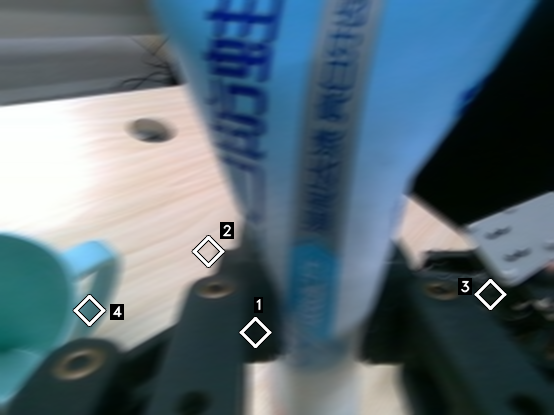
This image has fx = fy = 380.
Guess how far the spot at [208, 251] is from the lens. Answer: about 33.5 centimetres
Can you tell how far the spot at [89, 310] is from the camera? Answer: about 22.1 centimetres
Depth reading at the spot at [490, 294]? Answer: about 28.5 centimetres
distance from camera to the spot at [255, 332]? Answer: about 8.3 centimetres
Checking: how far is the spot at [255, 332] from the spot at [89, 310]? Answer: about 17.8 centimetres
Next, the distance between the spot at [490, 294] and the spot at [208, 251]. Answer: about 23.0 centimetres
